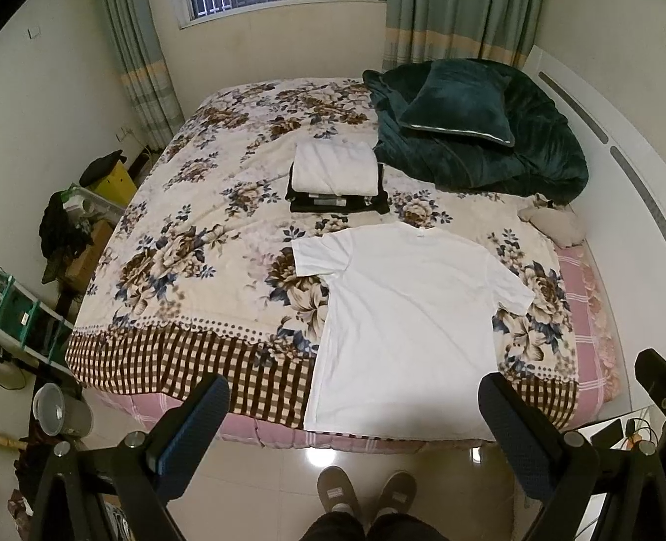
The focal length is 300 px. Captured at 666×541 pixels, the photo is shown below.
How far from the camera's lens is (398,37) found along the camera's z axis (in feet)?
4.291

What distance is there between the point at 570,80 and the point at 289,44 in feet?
4.923

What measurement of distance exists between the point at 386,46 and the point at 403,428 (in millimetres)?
1823

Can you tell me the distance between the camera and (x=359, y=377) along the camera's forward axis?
0.633m

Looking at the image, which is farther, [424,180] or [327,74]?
[327,74]

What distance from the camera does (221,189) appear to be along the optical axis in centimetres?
99.3

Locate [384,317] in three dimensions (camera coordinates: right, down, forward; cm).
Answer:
(11.9, 11.0, 69.8)

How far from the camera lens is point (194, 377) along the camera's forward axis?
2.139 feet

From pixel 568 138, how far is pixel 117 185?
6.771 feet

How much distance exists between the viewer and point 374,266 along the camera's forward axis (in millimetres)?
779

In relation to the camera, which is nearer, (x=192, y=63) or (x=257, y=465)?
(x=257, y=465)

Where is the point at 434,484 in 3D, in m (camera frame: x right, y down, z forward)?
(0.393, 0.872, 0.965)

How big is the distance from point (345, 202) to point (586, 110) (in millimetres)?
1007

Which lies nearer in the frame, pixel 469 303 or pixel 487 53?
pixel 469 303

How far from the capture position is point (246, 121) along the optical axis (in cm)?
124.3

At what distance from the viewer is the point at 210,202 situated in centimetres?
96.5

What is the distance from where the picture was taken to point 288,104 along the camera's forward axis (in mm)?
1296

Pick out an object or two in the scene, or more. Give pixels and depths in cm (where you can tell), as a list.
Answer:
- beige cloth (553, 225): 77.7 cm
- white T-shirt (410, 331): 67.3 cm
- bin (62, 410)
- white headboard (647, 207)
